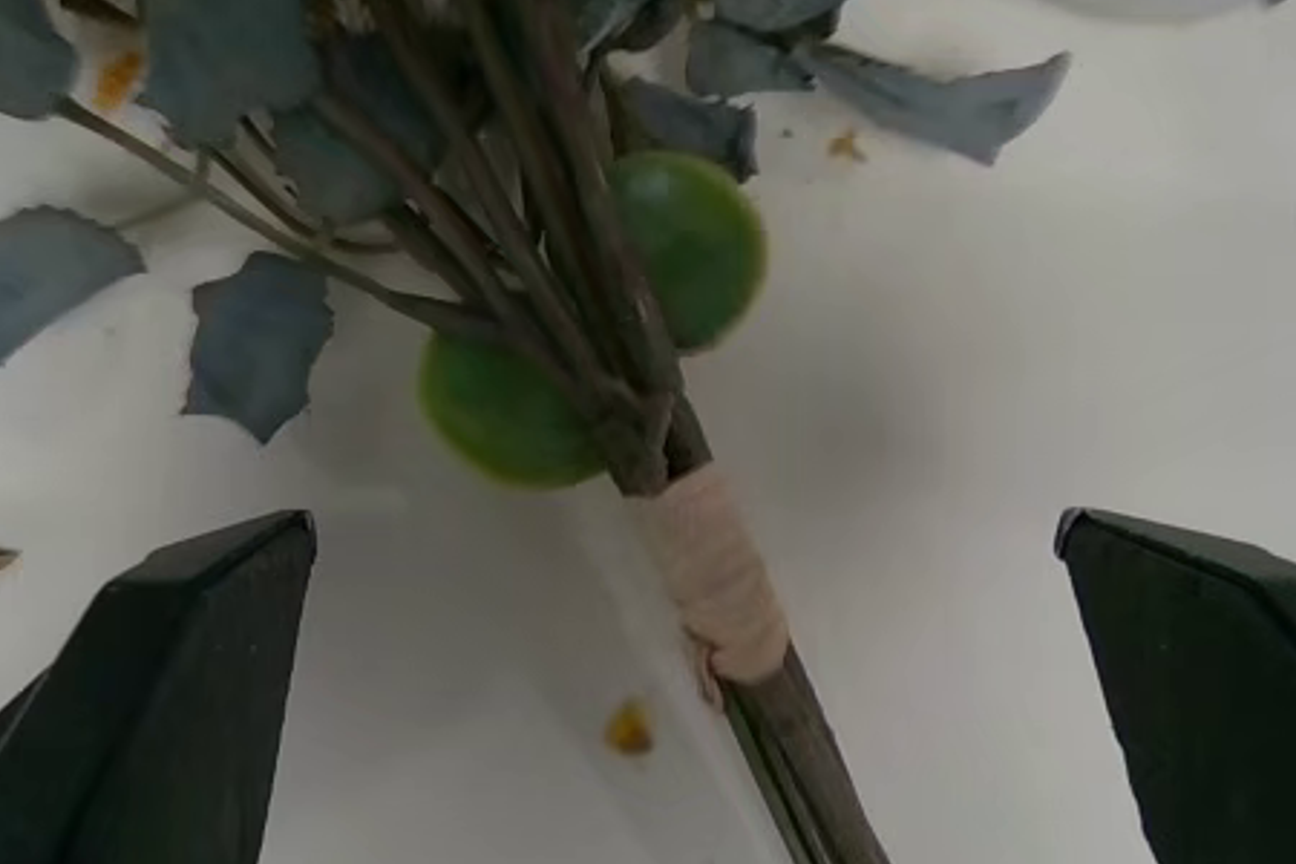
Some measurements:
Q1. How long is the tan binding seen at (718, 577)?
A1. around 1.0 inches

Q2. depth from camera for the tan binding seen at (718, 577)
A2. around 5.2 inches

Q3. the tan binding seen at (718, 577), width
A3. around 0.5 inches

